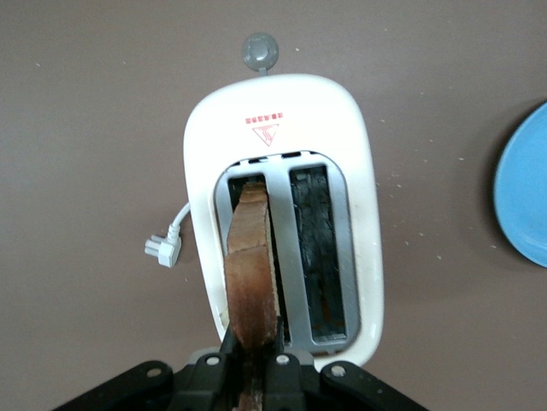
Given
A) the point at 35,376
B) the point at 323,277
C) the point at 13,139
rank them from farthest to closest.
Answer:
the point at 35,376
the point at 13,139
the point at 323,277

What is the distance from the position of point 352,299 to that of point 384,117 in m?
0.216

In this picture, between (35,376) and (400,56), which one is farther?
(35,376)

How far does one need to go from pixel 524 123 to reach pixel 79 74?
476 mm

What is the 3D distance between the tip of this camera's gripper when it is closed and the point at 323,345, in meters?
0.100

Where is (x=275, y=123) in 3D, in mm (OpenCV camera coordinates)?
(-1, -54, 209)

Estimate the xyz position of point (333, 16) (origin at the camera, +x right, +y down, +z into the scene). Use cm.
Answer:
(6.0, -20.0, 34.3)

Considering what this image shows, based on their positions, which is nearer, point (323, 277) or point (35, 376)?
point (323, 277)

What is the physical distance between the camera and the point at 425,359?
417 millimetres

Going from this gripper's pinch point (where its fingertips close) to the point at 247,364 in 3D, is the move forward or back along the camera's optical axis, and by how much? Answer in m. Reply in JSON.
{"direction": "back", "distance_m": 0.026}

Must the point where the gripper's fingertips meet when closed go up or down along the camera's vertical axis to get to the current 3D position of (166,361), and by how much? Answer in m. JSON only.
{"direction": "down", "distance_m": 0.140}

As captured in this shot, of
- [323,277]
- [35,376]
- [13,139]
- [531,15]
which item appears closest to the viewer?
[323,277]

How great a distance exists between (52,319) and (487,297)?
1.811 feet

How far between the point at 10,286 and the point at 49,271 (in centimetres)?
5.8

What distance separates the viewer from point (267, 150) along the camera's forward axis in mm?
214

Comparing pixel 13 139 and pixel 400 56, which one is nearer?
pixel 400 56

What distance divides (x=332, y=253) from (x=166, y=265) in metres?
0.248

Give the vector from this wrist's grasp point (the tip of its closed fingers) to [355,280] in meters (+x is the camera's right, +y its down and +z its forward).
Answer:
(0.065, -0.013, 0.066)

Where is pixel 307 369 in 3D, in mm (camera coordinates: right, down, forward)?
(11, 58, 119)

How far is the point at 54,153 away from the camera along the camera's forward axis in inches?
15.20

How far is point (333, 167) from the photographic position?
21.8cm

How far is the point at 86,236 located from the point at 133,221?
65mm

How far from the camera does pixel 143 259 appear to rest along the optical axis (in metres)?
0.408

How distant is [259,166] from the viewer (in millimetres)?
220

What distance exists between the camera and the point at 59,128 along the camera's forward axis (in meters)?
0.380

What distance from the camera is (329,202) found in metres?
0.226

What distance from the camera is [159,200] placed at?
391 mm
